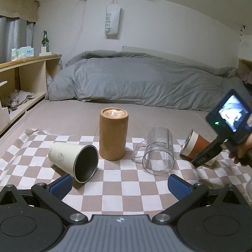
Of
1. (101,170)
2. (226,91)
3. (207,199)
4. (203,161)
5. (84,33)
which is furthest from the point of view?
(226,91)

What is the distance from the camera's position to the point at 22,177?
26.4cm

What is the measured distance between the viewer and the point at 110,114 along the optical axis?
338 millimetres

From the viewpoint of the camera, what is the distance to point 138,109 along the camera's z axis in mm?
943

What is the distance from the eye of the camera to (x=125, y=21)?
1070 mm

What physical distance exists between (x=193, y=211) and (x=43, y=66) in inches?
44.83

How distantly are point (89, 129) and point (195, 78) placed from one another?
3.310ft

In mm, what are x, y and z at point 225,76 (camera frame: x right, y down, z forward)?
(1126, -595, 1294)

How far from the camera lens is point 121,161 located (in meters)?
0.369

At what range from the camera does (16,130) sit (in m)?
0.516

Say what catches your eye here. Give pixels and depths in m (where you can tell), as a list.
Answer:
- white steel cup (73, 160): 0.256 m
- wooden shelf (4, 93): 0.699 m
- checkered cloth (120, 186): 0.295 m
- clear glass mug (156, 153)
- tall tan cylinder (113, 133): 0.337 m
- grey duvet (140, 83): 0.983 m

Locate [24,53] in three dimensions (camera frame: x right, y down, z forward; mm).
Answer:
(-671, -515, 715)

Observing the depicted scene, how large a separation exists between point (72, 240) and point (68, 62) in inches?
50.67

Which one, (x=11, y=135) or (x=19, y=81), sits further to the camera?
(x=19, y=81)

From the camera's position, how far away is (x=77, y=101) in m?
0.934

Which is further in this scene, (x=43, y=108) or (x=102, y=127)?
(x=43, y=108)

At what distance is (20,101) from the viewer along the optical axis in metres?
0.707

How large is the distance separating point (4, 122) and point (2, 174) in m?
0.324
